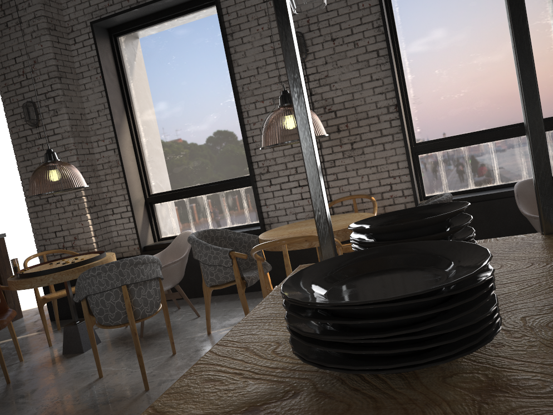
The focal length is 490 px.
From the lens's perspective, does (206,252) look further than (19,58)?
No

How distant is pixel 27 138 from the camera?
228 inches

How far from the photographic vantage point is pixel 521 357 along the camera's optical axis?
632 mm

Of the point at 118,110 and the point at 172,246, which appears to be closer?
the point at 172,246

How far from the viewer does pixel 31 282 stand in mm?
4143

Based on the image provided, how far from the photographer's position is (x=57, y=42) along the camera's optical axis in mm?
5640

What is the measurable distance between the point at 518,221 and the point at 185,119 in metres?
3.73

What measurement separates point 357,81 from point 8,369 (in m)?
4.21

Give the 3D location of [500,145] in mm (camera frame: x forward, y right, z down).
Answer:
(4790, 2190, -605)

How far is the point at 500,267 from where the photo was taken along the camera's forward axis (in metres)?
1.03

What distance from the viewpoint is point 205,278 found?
160 inches

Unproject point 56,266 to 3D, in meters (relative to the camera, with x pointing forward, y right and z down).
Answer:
(4.44, -1.97, 0.53)

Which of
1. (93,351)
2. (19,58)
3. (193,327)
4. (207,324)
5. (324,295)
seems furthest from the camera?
(19,58)

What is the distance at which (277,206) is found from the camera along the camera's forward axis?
17.4 feet

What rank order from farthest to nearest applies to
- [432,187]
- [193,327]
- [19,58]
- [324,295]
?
[19,58]
[432,187]
[193,327]
[324,295]

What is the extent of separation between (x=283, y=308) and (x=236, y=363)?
0.26 m

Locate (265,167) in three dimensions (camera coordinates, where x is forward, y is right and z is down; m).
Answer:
(5.29, -0.12, -0.43)

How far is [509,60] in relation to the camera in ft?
15.3

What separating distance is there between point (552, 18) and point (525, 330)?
15.6ft

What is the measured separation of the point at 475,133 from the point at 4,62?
17.4 ft

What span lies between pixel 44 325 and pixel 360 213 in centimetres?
330

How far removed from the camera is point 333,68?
4899mm

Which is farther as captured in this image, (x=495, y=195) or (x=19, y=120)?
(x=19, y=120)
